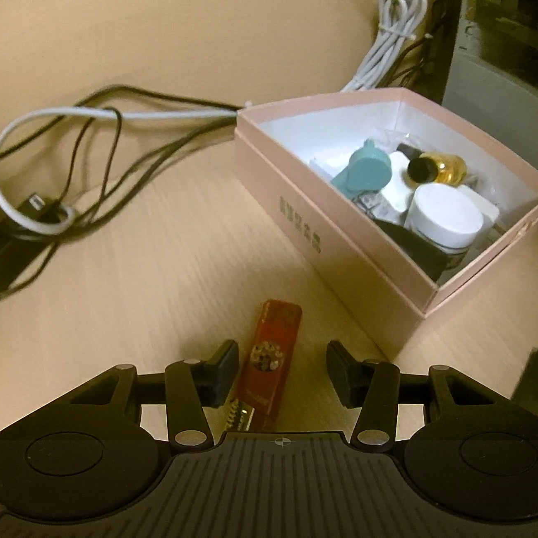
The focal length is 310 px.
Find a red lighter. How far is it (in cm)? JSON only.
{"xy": [254, 408], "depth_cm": 13.7}
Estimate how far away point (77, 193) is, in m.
0.257
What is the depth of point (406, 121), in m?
0.287
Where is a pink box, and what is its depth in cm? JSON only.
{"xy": [385, 290], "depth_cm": 13.9}
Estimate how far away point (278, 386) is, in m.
0.145
